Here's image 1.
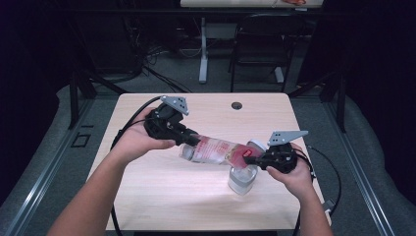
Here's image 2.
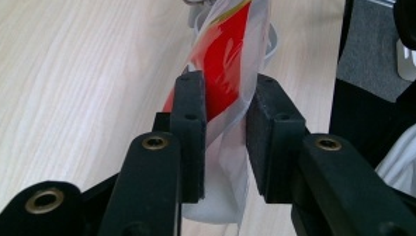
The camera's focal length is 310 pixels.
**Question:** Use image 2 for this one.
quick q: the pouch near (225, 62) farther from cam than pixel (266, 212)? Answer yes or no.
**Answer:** no

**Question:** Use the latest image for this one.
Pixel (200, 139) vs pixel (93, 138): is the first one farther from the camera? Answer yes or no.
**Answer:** no

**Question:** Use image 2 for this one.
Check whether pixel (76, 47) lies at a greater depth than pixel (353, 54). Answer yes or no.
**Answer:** no

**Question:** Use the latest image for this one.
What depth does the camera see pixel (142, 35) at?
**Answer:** roughly 396 mm

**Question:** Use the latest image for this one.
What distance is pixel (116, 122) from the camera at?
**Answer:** roughly 358 mm

